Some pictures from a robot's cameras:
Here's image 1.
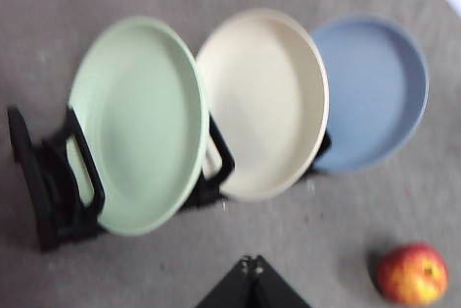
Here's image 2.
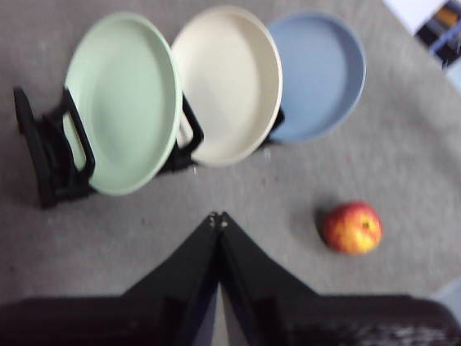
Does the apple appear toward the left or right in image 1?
Right.
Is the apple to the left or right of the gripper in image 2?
Right.
